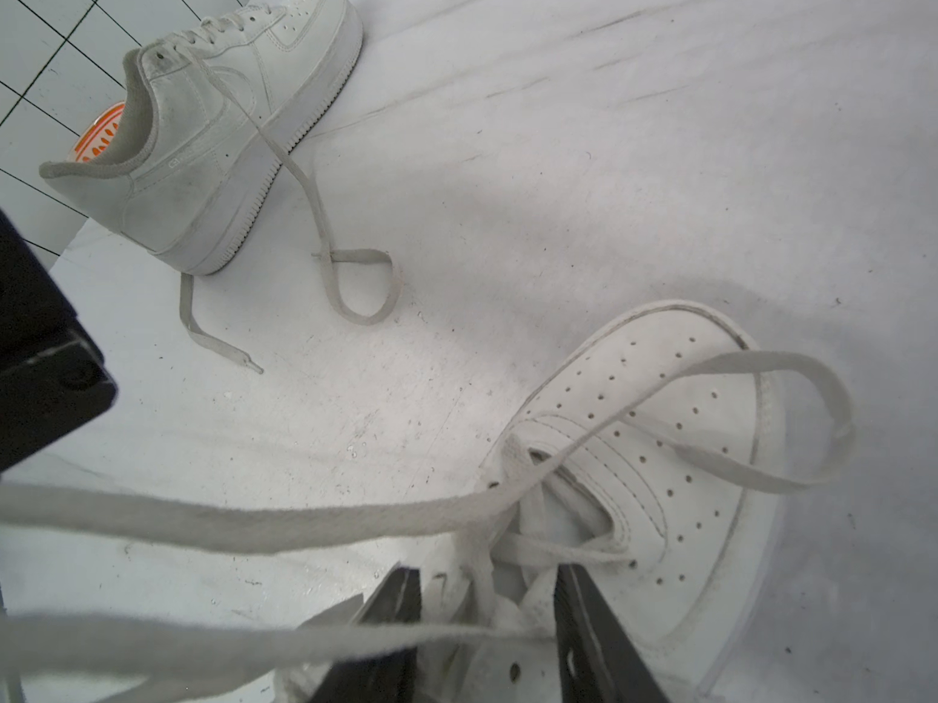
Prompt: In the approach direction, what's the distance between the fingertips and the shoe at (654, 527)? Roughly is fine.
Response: 3 centimeters.

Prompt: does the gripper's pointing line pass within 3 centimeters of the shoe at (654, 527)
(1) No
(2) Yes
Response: (1) No

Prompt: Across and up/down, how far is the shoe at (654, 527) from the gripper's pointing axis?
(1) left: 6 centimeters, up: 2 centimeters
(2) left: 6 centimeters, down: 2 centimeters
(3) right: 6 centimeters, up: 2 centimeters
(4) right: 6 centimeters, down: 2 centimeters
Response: (4) right: 6 centimeters, down: 2 centimeters

